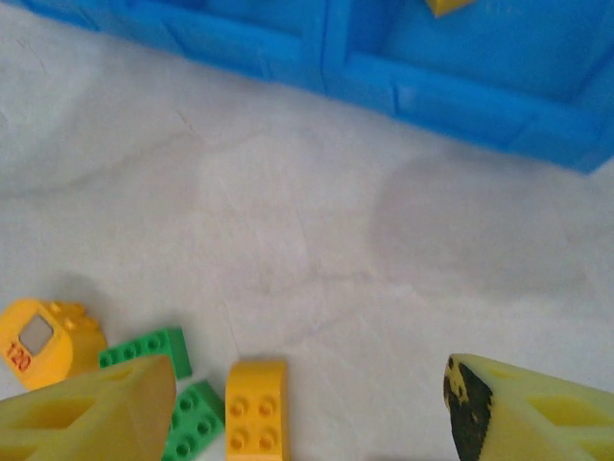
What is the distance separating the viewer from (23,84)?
12.67 inches

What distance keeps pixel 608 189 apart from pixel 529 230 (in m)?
0.051

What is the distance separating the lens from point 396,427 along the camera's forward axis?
0.207 meters

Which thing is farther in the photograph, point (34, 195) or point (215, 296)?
point (34, 195)

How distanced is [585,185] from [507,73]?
0.086 metres

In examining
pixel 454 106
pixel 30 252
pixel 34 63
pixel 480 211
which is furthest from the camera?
pixel 34 63

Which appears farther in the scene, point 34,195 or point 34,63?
point 34,63

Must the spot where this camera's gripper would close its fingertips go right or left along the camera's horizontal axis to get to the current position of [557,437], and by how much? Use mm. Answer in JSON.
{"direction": "right", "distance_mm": 37}

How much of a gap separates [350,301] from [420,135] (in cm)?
11.7

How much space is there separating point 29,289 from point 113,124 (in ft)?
0.452

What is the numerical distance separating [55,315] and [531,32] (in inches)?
13.97

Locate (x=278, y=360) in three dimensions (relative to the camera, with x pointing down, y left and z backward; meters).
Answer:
(0.078, 0.014, -0.227)

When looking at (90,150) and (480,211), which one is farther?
(90,150)

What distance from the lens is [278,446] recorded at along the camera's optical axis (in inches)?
7.79

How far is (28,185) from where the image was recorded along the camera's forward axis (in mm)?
294

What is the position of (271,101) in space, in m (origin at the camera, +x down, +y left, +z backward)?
(-0.095, 0.022, -0.273)

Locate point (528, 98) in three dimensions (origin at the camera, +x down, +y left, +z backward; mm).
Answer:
(-65, -110, -183)

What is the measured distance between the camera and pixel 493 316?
0.696 feet

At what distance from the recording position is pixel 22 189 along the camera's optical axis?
0.965ft

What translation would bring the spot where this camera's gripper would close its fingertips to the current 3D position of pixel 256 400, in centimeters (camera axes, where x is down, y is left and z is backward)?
(5.7, 2.7, -11.2)

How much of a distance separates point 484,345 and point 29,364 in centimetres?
26.4

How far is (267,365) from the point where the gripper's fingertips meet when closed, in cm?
13.5

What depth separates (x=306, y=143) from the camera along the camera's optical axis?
0.852 feet

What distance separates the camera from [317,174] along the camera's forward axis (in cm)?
25.3

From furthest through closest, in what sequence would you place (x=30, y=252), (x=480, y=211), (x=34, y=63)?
1. (x=34, y=63)
2. (x=30, y=252)
3. (x=480, y=211)

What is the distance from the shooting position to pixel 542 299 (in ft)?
0.688

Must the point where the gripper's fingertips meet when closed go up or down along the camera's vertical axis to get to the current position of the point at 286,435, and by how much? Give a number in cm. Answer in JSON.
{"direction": "down", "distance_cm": 7.8}
